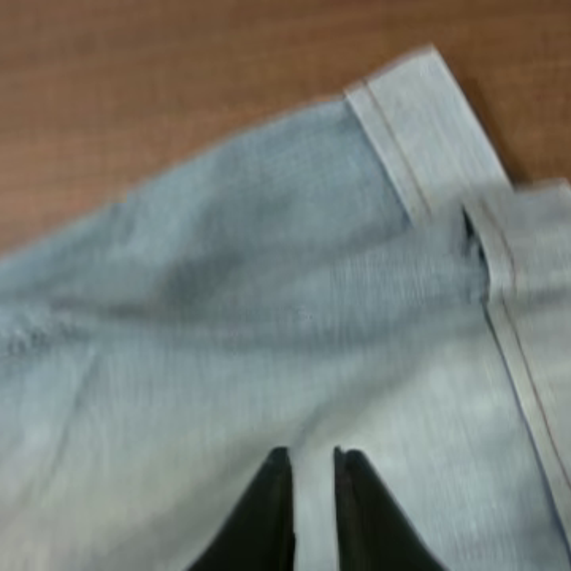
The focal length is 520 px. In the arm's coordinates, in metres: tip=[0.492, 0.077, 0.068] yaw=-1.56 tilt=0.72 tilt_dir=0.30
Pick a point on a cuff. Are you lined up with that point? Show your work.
Cuff: pixel (440, 118)
Spot straight below the gripper: (384, 449)
Offset right in the image ≈ 0.024 m
Offset up in the image ≈ 0.117 m
Image right, in the arm's axes = (cos(yaw), sin(yaw)) = (cos(-1.56), sin(-1.56)) = (0.011, -1.000)
Image up, in the arm's axes = (-sin(yaw), cos(yaw)) = (1.000, 0.011)
Move = offset right * image right + offset up * image up = 0.024 * (0.011, -1.000) + 0.117 * (1.000, 0.011) = (0.117, -0.023) m
New position = tip + move = (0.492, 0.077) + (0.117, -0.023) = (0.609, 0.054) m
Distance to move = sqrt(0.117^2 + (-0.023)^2) = 0.119 m
Lined up (within 0.02 m)? 0.119 >= 0.02, so no
